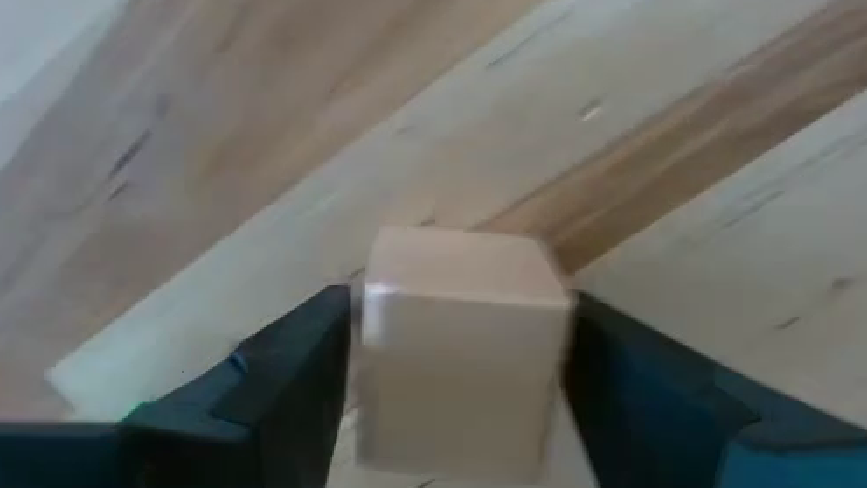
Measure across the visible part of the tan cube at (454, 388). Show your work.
Actual size ~ 4.2 cm
Endpoints: (443, 477), (475, 233)
Size in pixels = sqrt((475 - 443)**2 + (477 - 233)**2) = 246 px
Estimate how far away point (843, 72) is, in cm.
9.9
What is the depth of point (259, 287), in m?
0.116
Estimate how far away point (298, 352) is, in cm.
7.7
